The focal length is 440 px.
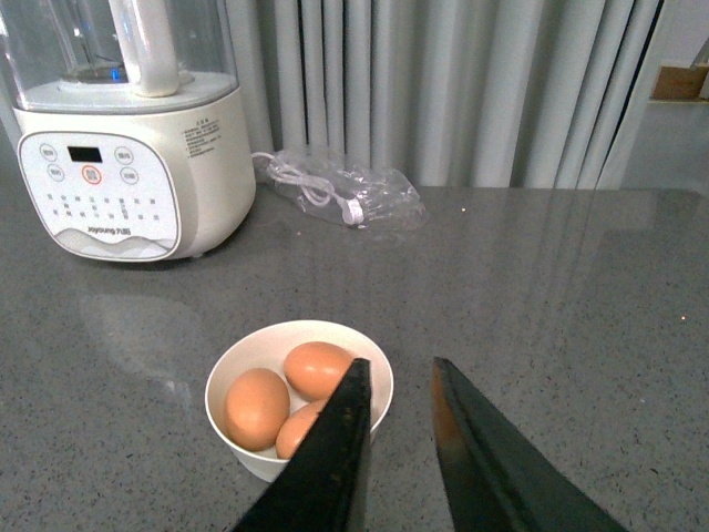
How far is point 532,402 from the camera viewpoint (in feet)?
1.081

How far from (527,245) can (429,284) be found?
0.159 meters

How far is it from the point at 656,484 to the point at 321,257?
0.361 metres

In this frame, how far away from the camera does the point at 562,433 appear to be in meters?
0.306

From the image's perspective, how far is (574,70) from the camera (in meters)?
0.592

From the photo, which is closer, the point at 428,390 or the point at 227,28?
the point at 428,390

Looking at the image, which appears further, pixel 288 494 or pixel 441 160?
pixel 441 160

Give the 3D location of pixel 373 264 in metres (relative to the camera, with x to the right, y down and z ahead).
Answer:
(0.020, -0.008, 0.499)

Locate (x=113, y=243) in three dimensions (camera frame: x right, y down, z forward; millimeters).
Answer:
(-247, -29, 447)

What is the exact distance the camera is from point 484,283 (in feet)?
1.529

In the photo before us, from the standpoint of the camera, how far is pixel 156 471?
0.280m

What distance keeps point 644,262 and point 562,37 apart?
1.033 feet

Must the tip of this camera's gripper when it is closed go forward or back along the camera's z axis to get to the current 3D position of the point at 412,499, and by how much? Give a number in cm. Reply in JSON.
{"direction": "forward", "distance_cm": 16.5}

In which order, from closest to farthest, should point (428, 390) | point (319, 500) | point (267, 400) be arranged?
point (319, 500)
point (267, 400)
point (428, 390)

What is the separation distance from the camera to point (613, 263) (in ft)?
1.646

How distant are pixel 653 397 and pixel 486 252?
23.6 centimetres

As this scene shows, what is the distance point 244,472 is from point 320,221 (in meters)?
0.371

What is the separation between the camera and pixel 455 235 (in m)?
0.561

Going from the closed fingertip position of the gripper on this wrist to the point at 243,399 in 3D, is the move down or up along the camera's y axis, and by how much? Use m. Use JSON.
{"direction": "down", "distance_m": 0.059}

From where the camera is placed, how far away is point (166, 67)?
396mm

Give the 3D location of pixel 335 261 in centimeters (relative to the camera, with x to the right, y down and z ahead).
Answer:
(-2.4, -1.2, 50.6)

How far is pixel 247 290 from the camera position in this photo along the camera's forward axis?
1.482ft

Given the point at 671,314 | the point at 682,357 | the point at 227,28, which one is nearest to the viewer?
the point at 682,357

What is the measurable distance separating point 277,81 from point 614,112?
0.481 meters

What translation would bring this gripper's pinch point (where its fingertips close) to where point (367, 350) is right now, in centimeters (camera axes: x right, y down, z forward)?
(0.0, 3.4, 21.4)

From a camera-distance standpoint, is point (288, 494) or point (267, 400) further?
point (267, 400)

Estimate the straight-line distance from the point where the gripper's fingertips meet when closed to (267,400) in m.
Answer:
0.198
